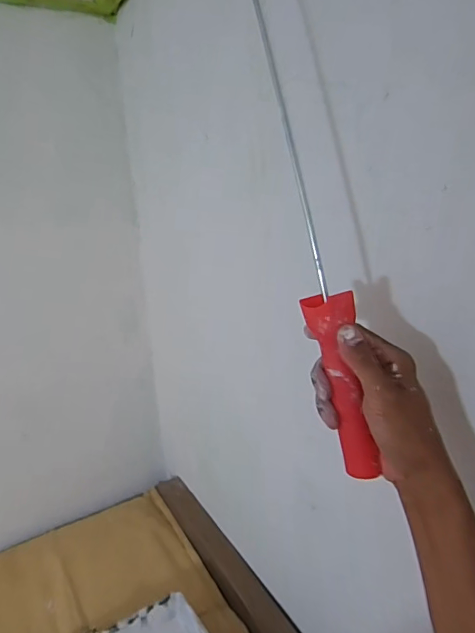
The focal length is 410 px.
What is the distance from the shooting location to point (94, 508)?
1039 mm

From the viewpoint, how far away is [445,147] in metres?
0.341

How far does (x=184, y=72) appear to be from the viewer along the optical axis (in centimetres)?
62.9

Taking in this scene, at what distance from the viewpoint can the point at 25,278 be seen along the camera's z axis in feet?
2.943

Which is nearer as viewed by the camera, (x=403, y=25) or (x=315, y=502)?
(x=403, y=25)

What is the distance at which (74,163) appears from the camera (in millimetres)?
844

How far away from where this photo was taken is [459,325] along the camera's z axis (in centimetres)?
37.2

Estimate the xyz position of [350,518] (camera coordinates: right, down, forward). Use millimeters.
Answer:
(129, 237, 566)

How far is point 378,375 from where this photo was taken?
0.324 metres

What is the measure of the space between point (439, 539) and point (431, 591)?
0.048 m

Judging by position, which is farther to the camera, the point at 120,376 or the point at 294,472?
the point at 120,376

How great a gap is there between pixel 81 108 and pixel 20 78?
0.434ft

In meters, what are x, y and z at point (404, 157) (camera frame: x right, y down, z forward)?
(0.144, -0.144, 0.367)

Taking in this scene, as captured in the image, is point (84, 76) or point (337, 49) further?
point (84, 76)

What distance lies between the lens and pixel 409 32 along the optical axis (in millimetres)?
334

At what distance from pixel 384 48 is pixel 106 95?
2.141ft

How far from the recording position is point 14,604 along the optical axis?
773mm

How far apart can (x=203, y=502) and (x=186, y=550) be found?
9.8 centimetres

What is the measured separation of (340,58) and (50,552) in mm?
1012

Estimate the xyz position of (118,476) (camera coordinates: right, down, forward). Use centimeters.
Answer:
(-30.8, 38.8, 105.9)

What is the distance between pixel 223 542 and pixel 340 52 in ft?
2.834

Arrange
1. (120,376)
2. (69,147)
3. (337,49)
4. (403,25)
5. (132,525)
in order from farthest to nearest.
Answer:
(120,376)
(132,525)
(69,147)
(337,49)
(403,25)

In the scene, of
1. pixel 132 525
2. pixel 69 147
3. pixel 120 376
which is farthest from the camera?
pixel 120 376
